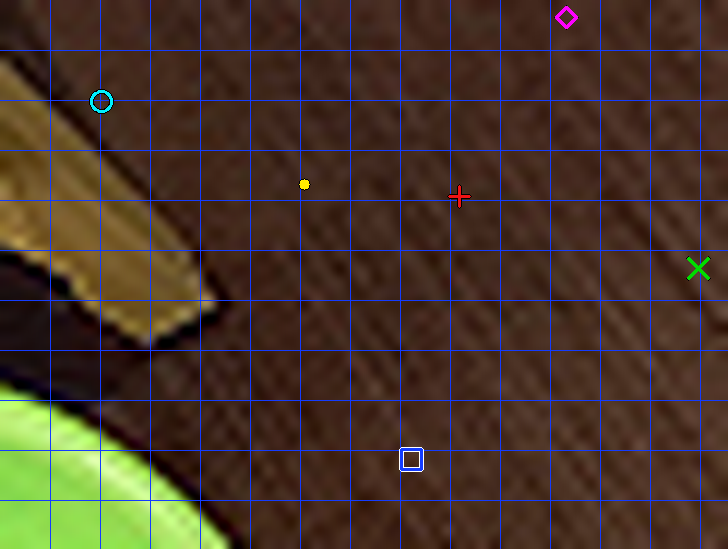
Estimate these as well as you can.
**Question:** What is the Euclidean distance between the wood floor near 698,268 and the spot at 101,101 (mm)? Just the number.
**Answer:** 588

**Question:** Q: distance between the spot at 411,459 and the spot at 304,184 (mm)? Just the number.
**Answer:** 283

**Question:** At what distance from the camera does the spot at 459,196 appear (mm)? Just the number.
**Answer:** 1043

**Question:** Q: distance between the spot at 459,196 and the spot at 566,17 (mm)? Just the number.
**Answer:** 182

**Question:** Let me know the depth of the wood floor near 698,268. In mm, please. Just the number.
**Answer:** 1004

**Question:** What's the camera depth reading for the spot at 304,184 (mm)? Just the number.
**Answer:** 1068

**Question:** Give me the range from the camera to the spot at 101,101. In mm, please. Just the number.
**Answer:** 1112

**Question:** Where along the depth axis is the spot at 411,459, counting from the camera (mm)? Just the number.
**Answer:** 1013

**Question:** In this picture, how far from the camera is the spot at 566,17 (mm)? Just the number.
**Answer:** 1052

